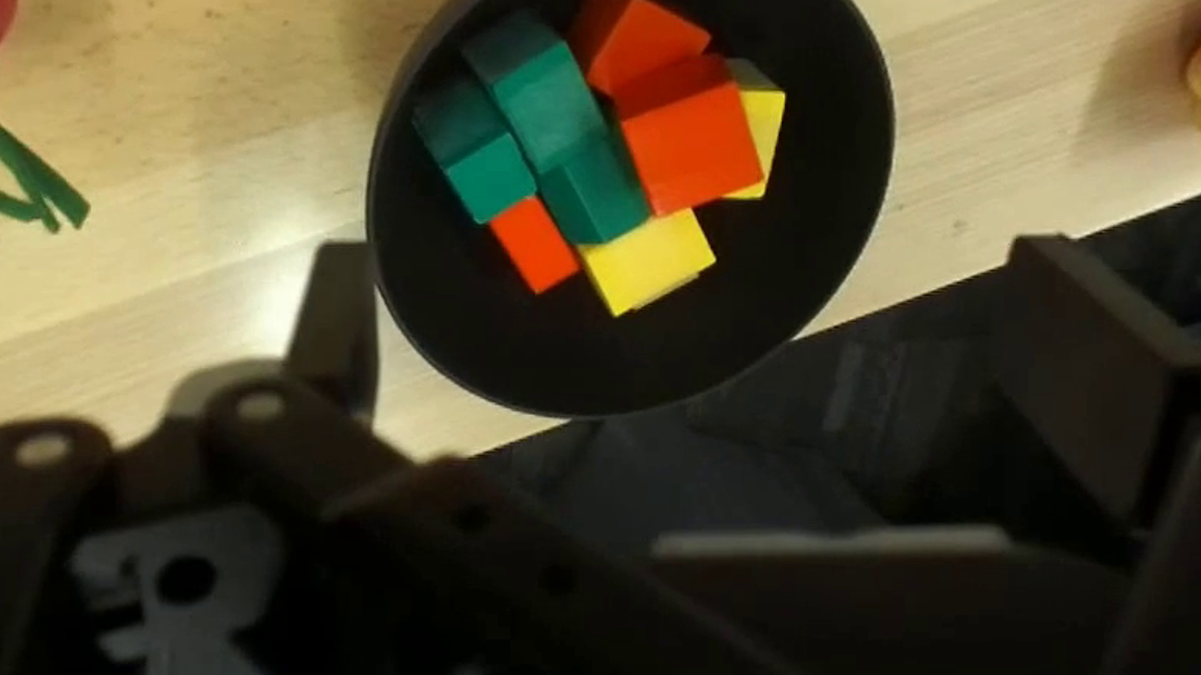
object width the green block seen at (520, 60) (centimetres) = 2.7
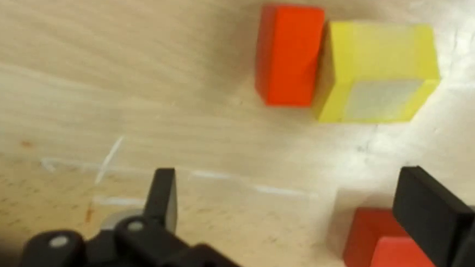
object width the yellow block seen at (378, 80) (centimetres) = 4.3
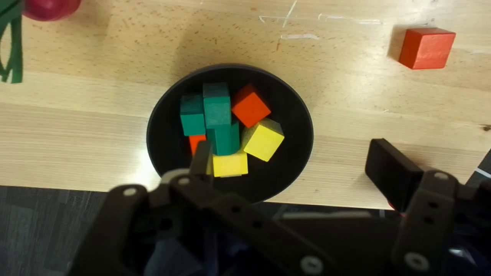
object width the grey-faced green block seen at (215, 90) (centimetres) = 2.6
